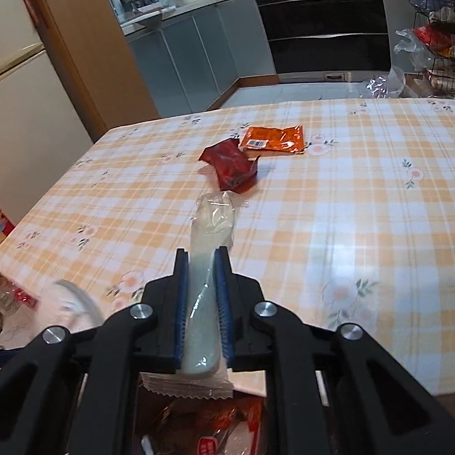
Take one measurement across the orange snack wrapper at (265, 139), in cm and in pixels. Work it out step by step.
Physical size ~ 11.7 cm
Opposite edges: (242, 139), (303, 139)
Apparent size = 303 - 242 = 61 px
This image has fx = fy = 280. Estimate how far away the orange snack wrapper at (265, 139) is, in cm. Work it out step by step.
Distance = focal length * physical size / apparent size = 280 * 11.7 / 61 = 53.7 cm
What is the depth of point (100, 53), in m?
1.000
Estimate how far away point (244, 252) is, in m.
0.342
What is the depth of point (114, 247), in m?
0.429
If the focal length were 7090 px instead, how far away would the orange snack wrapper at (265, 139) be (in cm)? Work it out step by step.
Distance = focal length * physical size / apparent size = 7090 * 11.7 / 61 = 1359.9 cm
